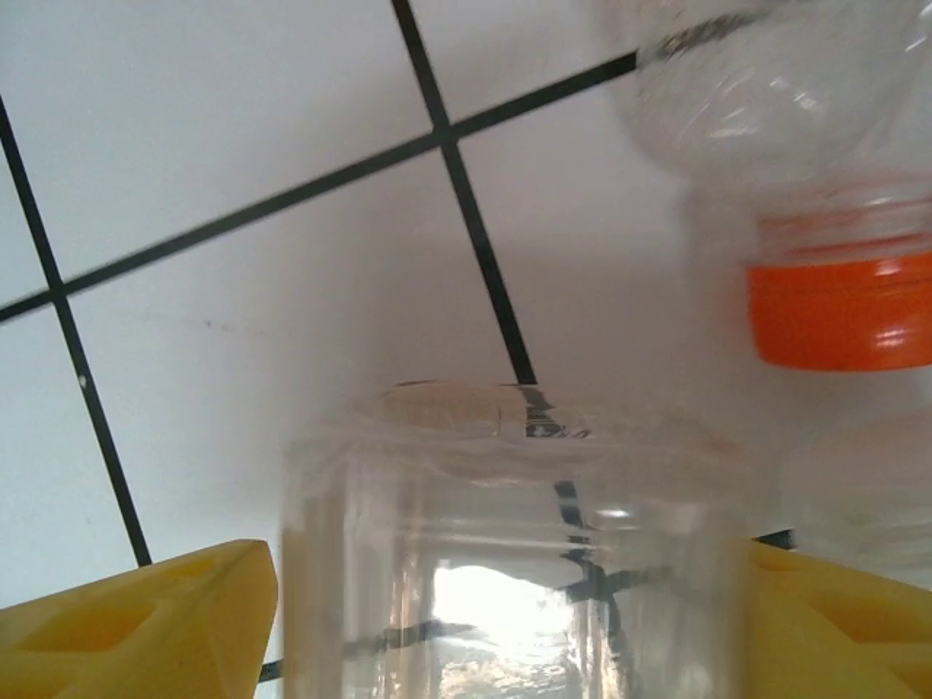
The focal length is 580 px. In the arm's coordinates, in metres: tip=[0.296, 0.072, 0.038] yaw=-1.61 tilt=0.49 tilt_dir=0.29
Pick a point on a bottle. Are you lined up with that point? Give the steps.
Bottle: pixel (772, 101)
Spot straight below the gripper: (500, 518)
Offset right in the image ≈ 0.055 m
Offset up in the image ≈ 0.083 m
Image right, in the arm's axes = (cos(yaw), sin(yaw)) = (cos(-1.61), sin(-1.61)) = (-0.039, -0.999)
Image up, in the arm's axes = (-sin(yaw), cos(yaw)) = (0.999, -0.039)
Move = offset right · image right + offset up · image up = 0.055 · (-0.039, -0.999) + 0.083 · (0.999, -0.039) = (0.081, -0.058) m
Goal = tip + move = (0.296, 0.072) + (0.081, -0.058) = (0.377, 0.014) m
Distance to move = √(0.081² + (-0.058)²) = 0.100 m
Lined up (within 0.02 m)? 0.100 ≥ 0.02, so no
